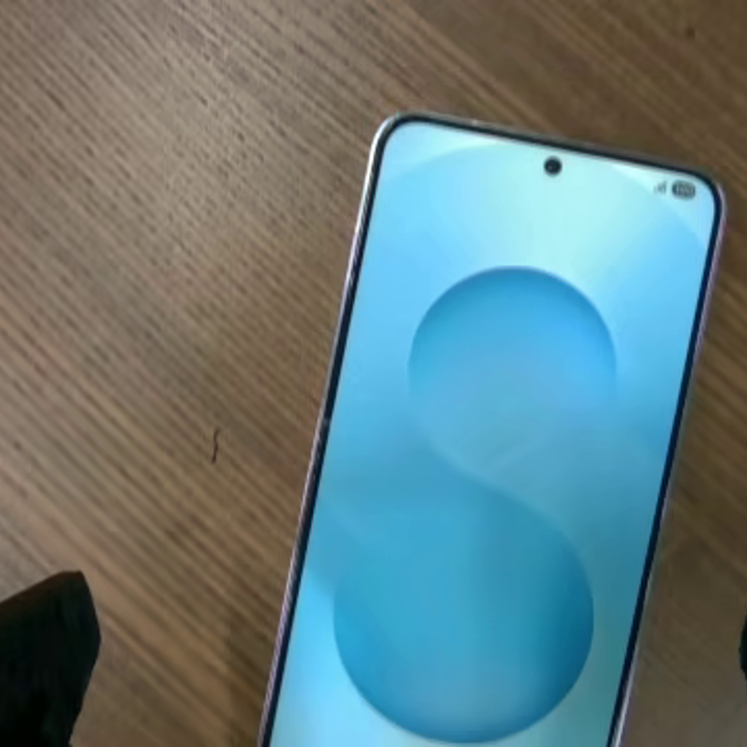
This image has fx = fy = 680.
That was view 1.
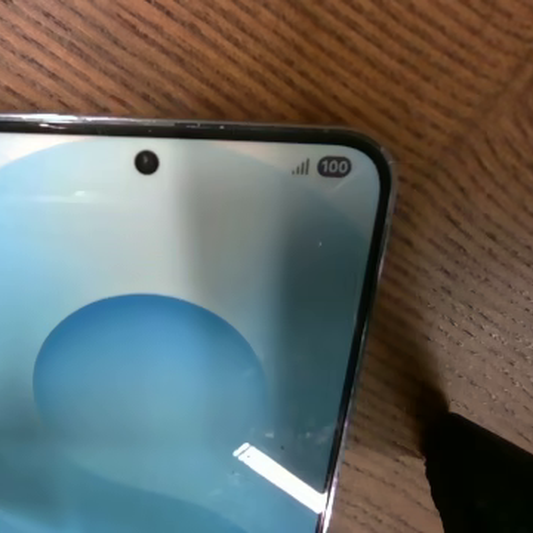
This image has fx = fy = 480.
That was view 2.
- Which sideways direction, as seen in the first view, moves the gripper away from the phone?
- left
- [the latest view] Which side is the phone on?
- left
